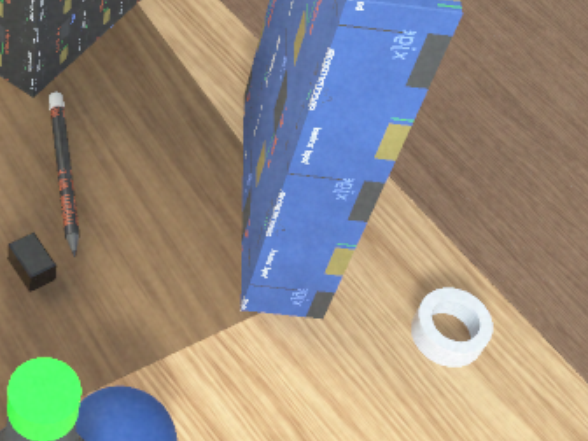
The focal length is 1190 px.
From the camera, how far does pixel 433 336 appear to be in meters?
0.79

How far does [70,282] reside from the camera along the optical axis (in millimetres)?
778

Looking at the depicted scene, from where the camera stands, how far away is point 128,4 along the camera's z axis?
3.010ft

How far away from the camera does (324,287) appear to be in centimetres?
77.1

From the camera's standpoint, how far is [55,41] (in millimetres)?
836

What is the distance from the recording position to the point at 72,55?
2.877 feet

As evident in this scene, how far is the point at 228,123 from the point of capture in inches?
34.76
